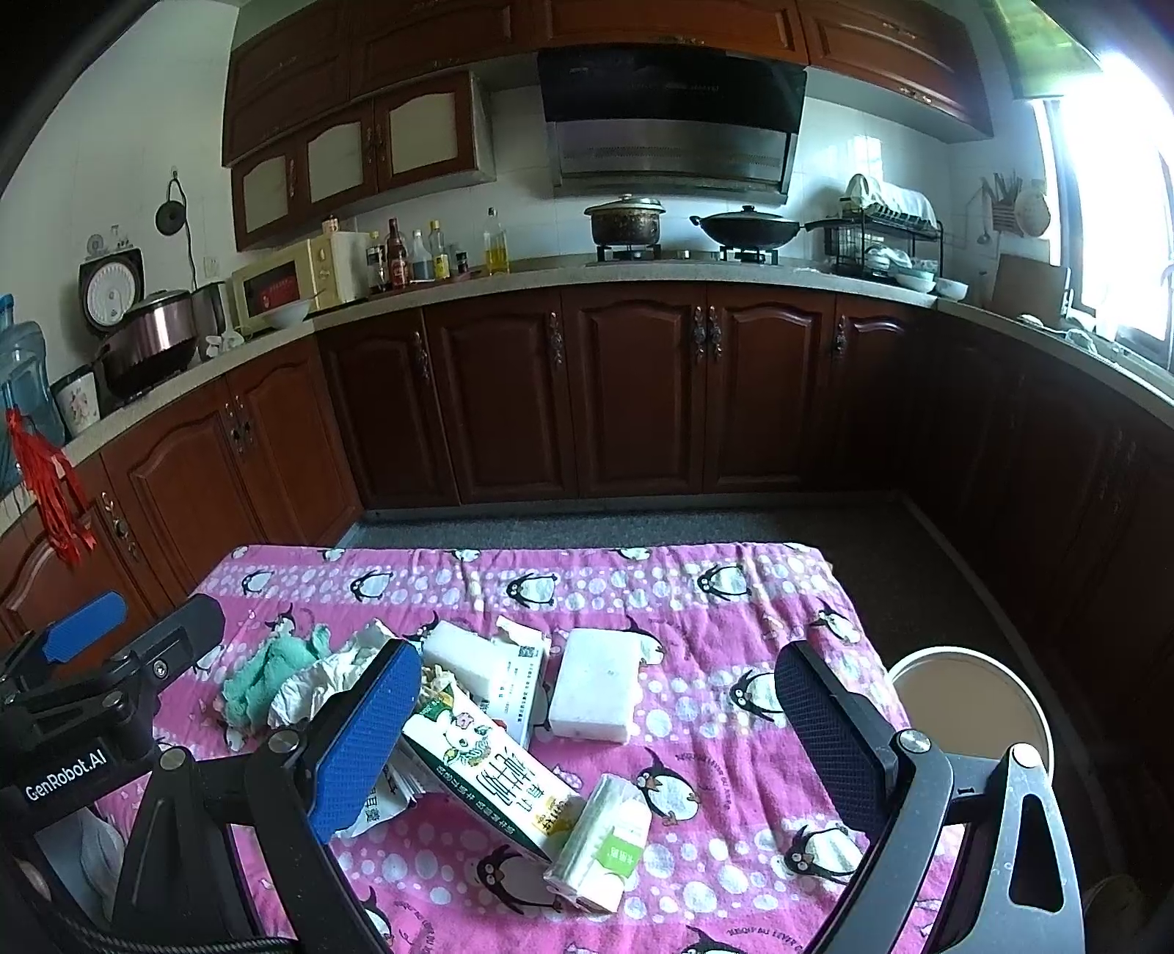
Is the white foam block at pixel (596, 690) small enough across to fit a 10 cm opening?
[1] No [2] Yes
2
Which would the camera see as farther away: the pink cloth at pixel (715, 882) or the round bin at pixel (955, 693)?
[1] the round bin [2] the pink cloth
1
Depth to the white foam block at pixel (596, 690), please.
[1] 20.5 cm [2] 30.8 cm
2
